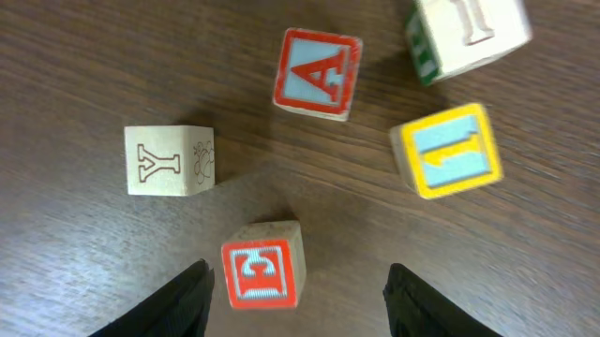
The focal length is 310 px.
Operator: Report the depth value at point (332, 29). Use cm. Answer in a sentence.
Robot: In camera coordinates, point (332, 29) has a depth of 14.5 cm.
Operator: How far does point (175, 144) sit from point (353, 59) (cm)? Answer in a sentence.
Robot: The straight-line distance between point (353, 59) and point (175, 144) is 8.1 cm.
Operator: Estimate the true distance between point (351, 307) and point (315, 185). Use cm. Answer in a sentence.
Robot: The real-world distance between point (351, 307) and point (315, 185) is approximately 6.6 cm.
